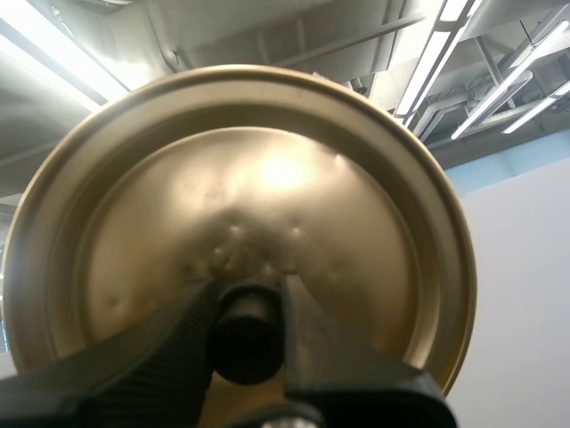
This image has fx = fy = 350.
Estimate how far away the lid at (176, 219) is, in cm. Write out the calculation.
Real size: about 16.7 cm
Edge pixels: (18, 212), (467, 233)
Size in pixels = sqrt((467 - 18)^2 + (233 - 212)^2) = 449 px
Distance = focal length * real size / size in pixels = 350 * 16.7 / 449 = 13.0 cm
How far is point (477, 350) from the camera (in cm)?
42.8
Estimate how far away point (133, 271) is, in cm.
13.7
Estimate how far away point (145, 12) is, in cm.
162.4
